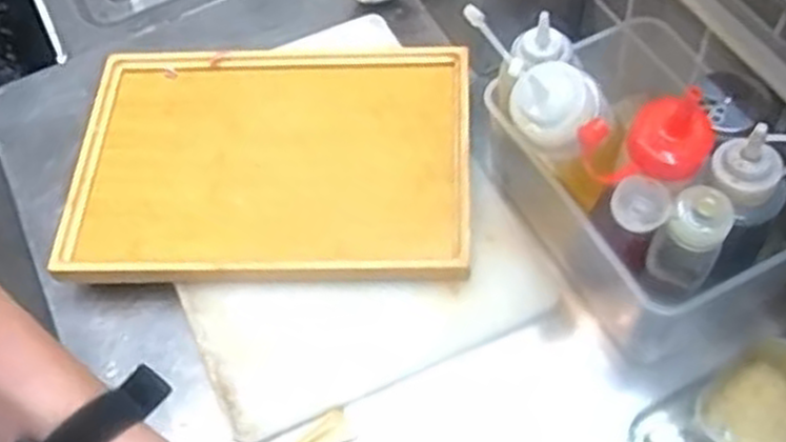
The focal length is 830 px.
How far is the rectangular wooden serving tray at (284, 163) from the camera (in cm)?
81.4
